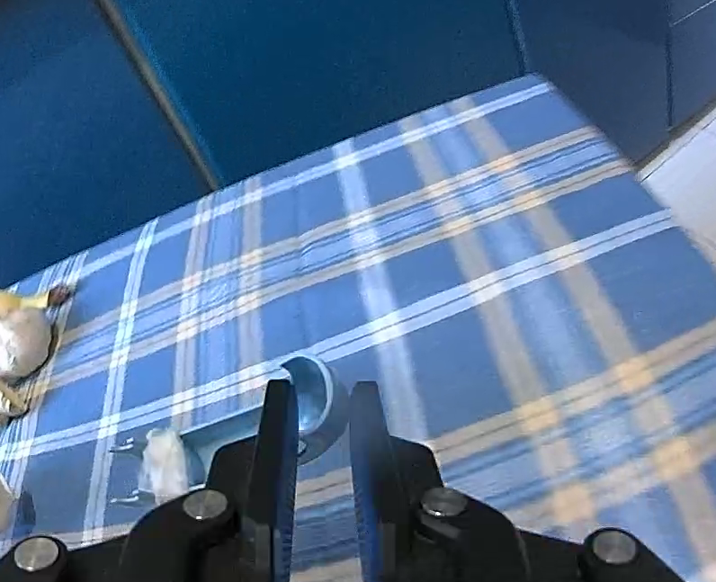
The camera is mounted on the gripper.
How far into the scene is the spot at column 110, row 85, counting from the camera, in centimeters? 50.5 cm
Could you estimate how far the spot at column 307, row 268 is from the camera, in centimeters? 29.3 cm
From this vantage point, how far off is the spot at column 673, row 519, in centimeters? 14.8 cm
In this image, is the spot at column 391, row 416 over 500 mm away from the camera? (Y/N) N
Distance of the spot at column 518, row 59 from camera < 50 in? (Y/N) Y
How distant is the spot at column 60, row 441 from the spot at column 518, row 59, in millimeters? 733 mm
